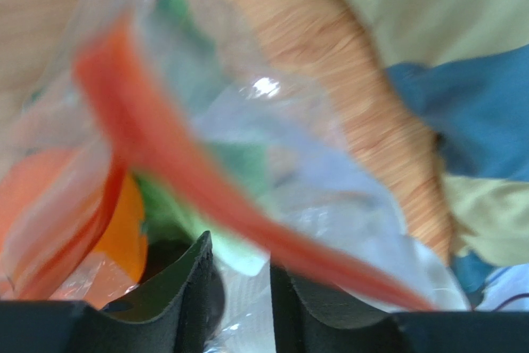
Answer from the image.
The remaining forward travel before the fingers are even with the orange round fruit located at (125, 228) is 1 cm.
To center on the orange round fruit located at (125, 228), the arm must translate left.
